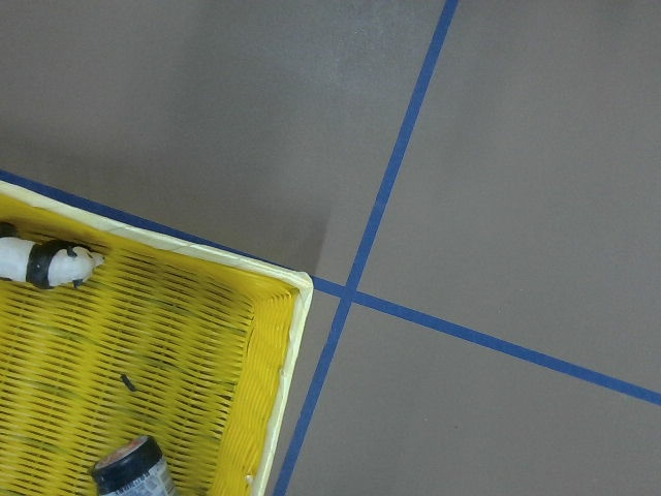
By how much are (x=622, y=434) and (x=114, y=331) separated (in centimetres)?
44.6

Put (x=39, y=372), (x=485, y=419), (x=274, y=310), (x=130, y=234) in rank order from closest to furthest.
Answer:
(x=130, y=234)
(x=274, y=310)
(x=39, y=372)
(x=485, y=419)

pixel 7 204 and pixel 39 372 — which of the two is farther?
pixel 39 372

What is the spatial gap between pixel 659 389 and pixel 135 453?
1.459ft

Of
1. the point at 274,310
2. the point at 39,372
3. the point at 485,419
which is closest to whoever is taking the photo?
the point at 274,310

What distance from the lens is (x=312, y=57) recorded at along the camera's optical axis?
392mm

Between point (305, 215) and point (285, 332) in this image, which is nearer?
point (285, 332)

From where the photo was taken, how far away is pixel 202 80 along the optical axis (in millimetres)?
385

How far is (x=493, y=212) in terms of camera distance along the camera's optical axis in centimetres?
40.9

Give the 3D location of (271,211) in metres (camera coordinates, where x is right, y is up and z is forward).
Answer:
(-0.049, 0.029, 0.393)

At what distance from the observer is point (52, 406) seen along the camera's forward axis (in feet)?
1.22

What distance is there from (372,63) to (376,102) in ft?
0.11

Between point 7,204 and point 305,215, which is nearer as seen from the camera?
point 7,204

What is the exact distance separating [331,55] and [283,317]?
0.22 m

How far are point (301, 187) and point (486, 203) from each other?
159 millimetres

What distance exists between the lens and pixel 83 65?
0.38m

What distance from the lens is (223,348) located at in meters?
0.38

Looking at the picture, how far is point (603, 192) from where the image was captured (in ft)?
1.37

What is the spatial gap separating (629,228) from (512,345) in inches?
5.78

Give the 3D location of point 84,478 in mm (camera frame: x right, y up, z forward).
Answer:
(-195, -184, 375)

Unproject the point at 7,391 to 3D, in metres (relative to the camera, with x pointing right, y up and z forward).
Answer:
(-0.250, -0.112, 0.367)

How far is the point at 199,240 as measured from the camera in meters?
0.39

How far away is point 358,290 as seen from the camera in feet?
1.31
